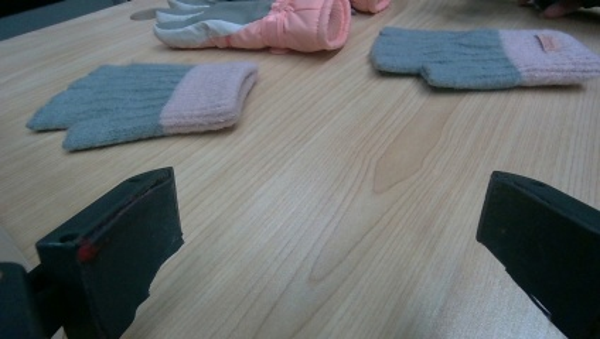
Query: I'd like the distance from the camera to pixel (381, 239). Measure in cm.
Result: Somewhere near 14.1 cm.
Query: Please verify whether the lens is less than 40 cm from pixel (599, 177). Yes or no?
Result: yes
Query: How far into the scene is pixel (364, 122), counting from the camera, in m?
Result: It's about 0.206 m away.
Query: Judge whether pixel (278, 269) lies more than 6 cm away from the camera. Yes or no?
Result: yes
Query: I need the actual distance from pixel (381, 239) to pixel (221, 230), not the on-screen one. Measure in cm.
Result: ~7.6 cm
